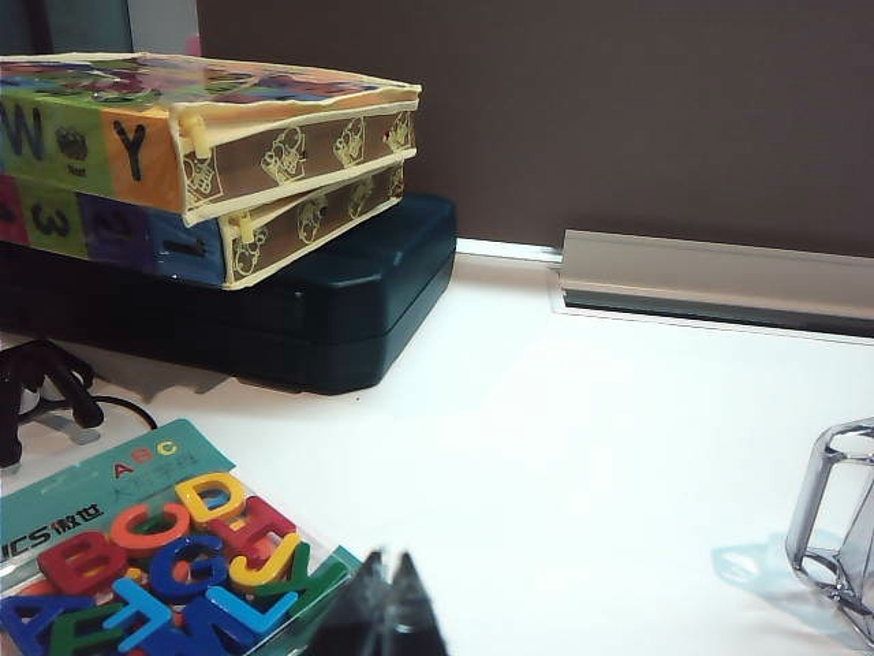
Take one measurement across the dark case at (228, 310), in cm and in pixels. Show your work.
Physical size ≈ 34.9 cm
Endpoints: (27, 334), (445, 285)
Size in pixels = sqrt((445 - 27)^2 + (334 - 285)^2) = 421 px
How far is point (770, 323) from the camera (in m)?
0.634
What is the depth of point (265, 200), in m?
0.385
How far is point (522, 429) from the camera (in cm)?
42.8
